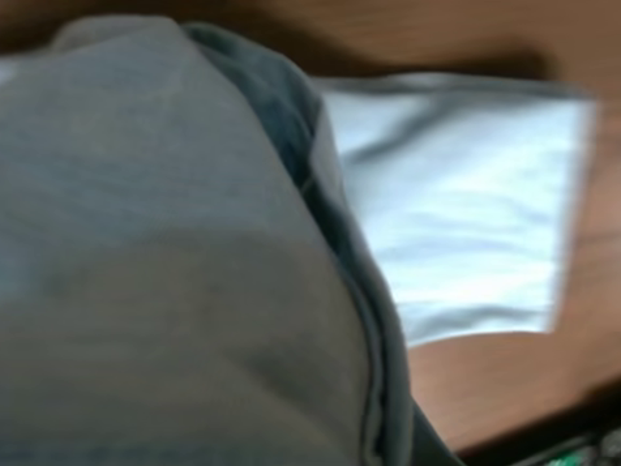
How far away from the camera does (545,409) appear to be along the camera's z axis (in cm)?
30.3

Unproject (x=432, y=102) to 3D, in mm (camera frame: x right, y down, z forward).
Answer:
(59, -63, 199)

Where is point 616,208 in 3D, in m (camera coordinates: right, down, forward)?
(0.196, -0.016, 0.253)

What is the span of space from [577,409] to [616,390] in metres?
0.038

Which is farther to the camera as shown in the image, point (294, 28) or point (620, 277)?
point (620, 277)

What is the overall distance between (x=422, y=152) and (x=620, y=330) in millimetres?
226

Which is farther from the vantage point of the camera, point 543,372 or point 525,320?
point 543,372

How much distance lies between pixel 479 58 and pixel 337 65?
7.3 centimetres

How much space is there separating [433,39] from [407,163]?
5.9 cm

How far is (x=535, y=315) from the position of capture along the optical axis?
253 mm

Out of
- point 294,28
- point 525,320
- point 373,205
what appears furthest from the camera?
point 525,320

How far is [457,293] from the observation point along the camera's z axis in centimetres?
24.0

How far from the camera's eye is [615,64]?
218 millimetres

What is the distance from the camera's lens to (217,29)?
0.558 ft

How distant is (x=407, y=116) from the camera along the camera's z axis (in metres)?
0.200

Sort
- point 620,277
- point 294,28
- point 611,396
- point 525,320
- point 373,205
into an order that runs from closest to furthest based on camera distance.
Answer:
point 294,28 → point 373,205 → point 525,320 → point 620,277 → point 611,396

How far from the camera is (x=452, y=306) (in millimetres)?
243

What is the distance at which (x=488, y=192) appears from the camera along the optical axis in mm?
219

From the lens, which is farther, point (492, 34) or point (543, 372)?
point (543, 372)

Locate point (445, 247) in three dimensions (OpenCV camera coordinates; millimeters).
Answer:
(74, 8, 226)

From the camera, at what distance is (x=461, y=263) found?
0.232 m

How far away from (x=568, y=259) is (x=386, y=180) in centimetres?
14.4

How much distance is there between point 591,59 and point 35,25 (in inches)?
10.15
